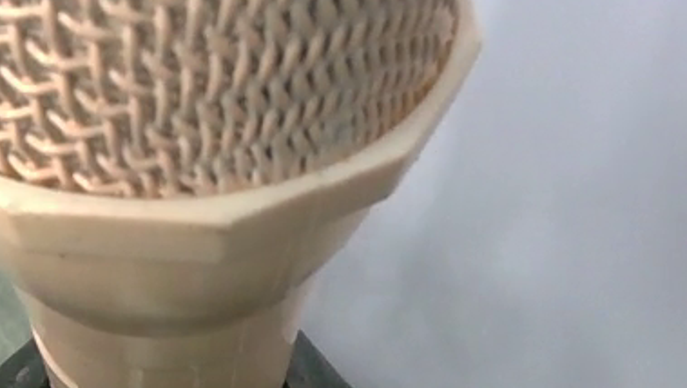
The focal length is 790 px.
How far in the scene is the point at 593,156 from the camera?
0.296m

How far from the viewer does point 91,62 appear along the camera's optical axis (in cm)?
5.9

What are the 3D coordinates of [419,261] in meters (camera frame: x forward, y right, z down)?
(0.412, 0.037, 0.035)

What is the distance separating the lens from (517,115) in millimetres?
303

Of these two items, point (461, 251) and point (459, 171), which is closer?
point (459, 171)

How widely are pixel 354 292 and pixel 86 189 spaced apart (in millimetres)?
418

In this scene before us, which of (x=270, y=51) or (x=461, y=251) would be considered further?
(x=461, y=251)

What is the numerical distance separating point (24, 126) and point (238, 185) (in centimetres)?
1.9

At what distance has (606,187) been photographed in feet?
0.993

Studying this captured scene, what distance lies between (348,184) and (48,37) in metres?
0.030

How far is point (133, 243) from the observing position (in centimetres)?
6.8

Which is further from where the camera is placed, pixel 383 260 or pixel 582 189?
pixel 383 260

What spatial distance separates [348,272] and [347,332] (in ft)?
0.211

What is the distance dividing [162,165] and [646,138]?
240 mm

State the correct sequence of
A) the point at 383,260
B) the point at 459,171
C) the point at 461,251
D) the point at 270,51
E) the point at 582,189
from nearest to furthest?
the point at 270,51
the point at 582,189
the point at 459,171
the point at 461,251
the point at 383,260

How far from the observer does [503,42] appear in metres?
0.284

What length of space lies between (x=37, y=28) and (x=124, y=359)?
1.62 inches

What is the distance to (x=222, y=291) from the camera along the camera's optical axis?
0.076m

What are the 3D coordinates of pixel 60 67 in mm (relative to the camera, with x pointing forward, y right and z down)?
(59, -22, -10)

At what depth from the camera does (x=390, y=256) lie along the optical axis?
0.428 metres

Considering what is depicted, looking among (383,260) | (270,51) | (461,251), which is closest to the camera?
(270,51)

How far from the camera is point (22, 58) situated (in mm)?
59

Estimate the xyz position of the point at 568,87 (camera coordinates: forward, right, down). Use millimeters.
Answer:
(281, 73, -35)
